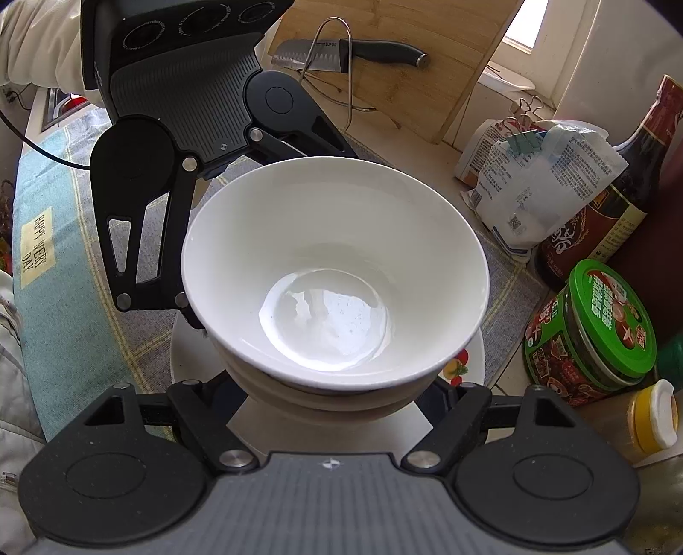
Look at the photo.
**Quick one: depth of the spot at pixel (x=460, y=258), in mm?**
Roughly 112mm.

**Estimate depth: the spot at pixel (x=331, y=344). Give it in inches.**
Roughly 5in.

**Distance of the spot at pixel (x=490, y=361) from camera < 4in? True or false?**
False.

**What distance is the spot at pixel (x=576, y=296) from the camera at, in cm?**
Roughly 17cm.

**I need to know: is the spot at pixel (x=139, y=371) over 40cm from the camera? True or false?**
False.

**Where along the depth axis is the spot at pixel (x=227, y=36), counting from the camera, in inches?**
Roughly 4in.

